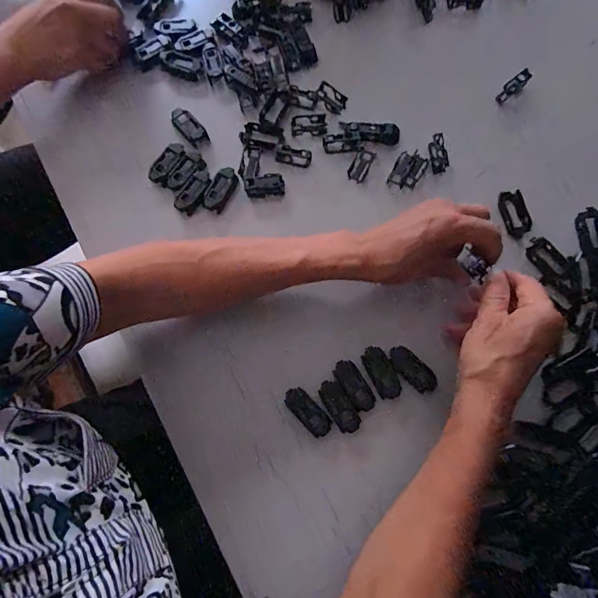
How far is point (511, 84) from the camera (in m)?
0.42
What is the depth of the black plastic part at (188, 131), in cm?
41.7
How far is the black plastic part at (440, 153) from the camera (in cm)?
41.1
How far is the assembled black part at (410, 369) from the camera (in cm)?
35.3
